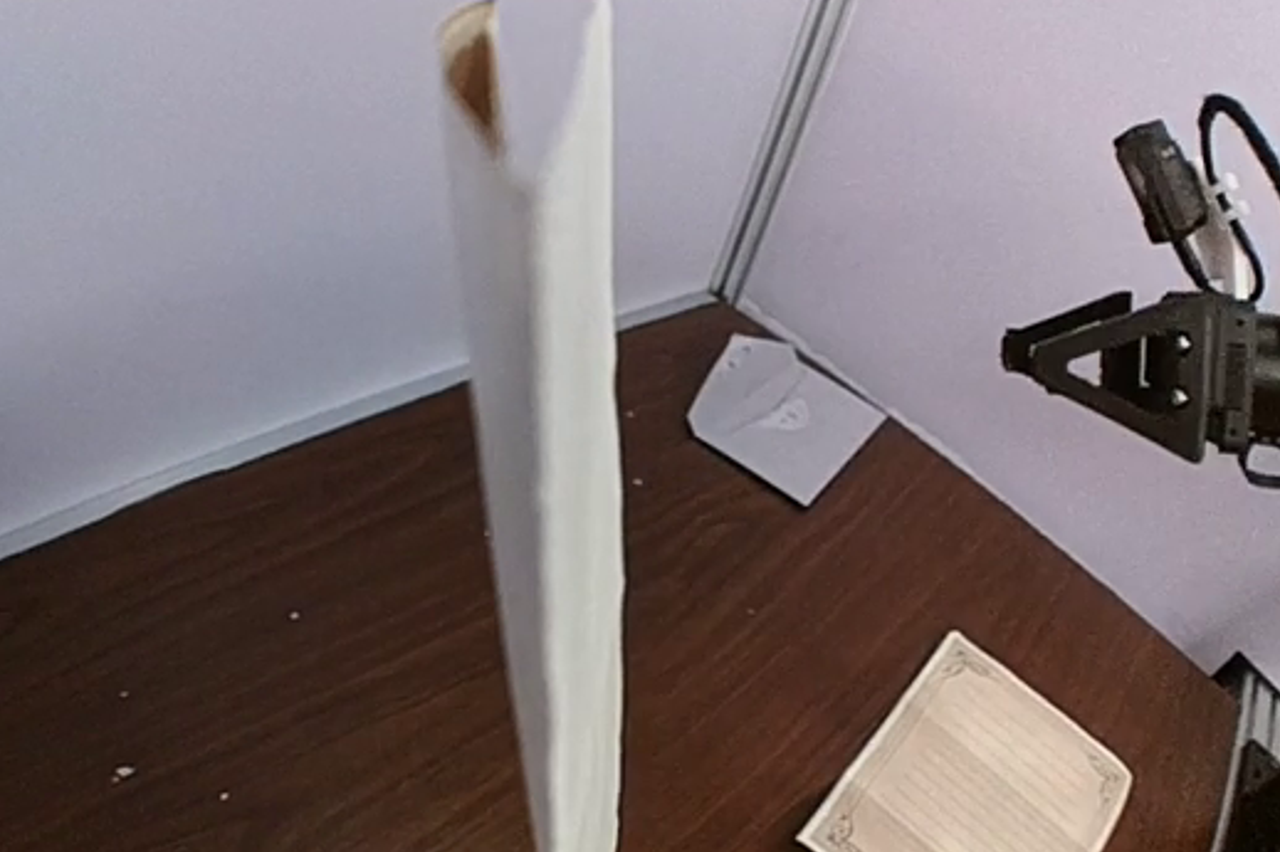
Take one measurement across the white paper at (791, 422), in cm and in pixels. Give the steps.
Physical size ≈ 14.6 cm
Edge pixels: (713, 370), (846, 459)
Apparent size = √((846 − 713)² + (459 − 370)²) = 160 px
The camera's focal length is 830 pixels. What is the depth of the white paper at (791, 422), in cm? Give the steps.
Depth = focal length × physical size ÷ apparent size = 830 × 14.6 ÷ 160 = 75.7 cm
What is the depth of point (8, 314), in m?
0.388
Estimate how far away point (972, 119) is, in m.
0.675
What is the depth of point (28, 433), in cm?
43.9
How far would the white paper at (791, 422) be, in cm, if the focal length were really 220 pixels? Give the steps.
Depth = focal length × physical size ÷ apparent size = 220 × 14.6 ÷ 160 = 20.1 cm
